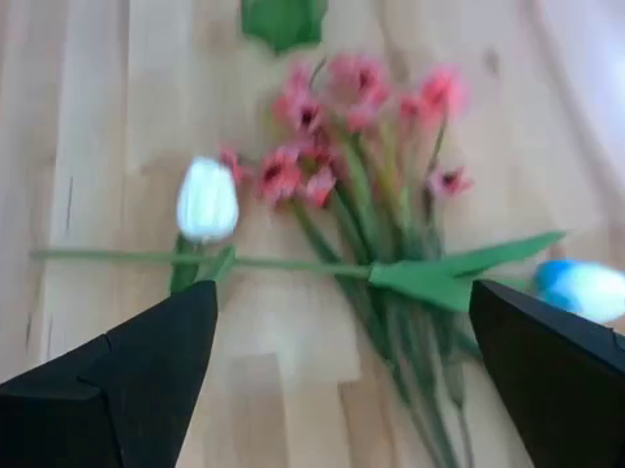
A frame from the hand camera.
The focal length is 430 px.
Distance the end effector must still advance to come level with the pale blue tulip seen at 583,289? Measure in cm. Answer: The approach-axis offset between the TCP and the pale blue tulip seen at 583,289 is 10.4 cm.
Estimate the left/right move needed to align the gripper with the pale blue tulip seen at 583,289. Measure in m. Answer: Centering the tool tip on the pale blue tulip seen at 583,289 calls for a sideways translation of 0.127 m to the right.
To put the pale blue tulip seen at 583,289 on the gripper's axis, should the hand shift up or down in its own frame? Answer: For pointing at the pale blue tulip seen at 583,289, the required vertical shift in the gripper's own frame is down.
